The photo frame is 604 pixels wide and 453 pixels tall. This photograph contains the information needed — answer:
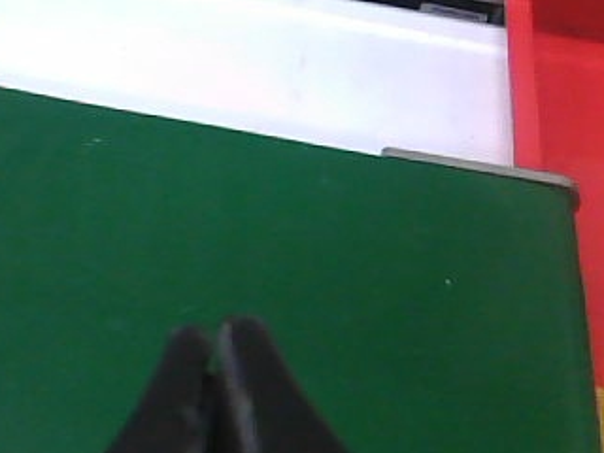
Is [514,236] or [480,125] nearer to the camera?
[514,236]

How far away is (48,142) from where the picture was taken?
0.348m

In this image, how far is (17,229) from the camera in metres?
0.325

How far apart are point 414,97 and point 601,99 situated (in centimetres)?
10.2

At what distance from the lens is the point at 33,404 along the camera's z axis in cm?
29.1

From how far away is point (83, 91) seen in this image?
18.02 inches

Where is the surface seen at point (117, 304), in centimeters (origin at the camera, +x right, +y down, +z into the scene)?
(-6.3, 2.7, 31.6)

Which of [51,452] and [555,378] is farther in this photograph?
[555,378]

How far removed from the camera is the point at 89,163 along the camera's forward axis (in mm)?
346

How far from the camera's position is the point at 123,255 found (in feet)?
1.073

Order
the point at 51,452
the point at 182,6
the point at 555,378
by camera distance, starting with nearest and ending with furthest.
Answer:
the point at 51,452, the point at 555,378, the point at 182,6

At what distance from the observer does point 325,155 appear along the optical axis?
36.7 cm

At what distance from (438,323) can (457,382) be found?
2.2cm

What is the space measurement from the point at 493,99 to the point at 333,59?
87 millimetres

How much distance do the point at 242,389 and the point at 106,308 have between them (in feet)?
0.746

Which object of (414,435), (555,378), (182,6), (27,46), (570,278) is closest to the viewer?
(414,435)

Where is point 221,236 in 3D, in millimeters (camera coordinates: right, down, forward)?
(-29, 4, 338)

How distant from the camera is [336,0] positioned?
0.528 meters

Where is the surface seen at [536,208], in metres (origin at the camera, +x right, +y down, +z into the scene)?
(0.090, -0.007, 0.370)

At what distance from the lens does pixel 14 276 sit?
0.315 m

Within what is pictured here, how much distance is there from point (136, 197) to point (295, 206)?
0.196 feet

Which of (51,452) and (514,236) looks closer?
(51,452)
